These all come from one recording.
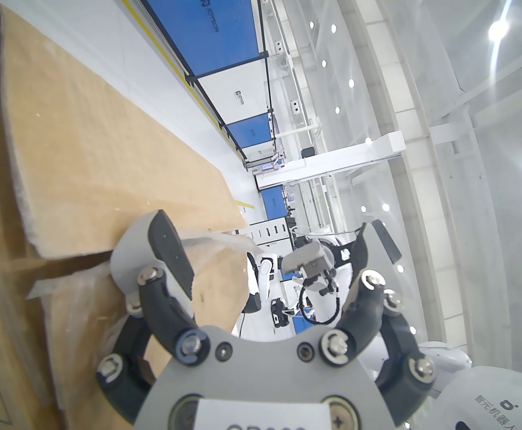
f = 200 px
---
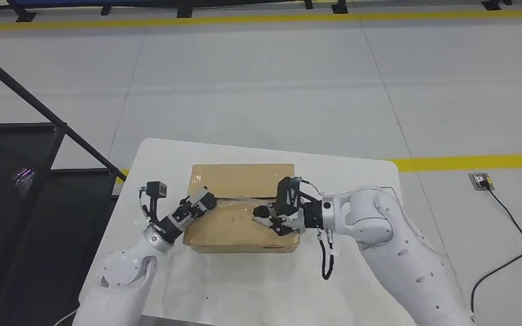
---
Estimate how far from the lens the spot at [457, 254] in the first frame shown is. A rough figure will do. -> 5.9 meters
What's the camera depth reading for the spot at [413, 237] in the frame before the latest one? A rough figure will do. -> 6.7 meters
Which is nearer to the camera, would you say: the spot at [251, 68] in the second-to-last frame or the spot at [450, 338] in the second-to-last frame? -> the spot at [251, 68] in the second-to-last frame
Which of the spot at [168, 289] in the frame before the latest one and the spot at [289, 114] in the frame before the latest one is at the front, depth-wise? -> the spot at [168, 289] in the frame before the latest one
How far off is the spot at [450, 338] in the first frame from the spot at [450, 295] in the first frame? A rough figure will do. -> 1.5 meters
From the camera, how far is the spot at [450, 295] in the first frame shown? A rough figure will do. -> 5.9 meters
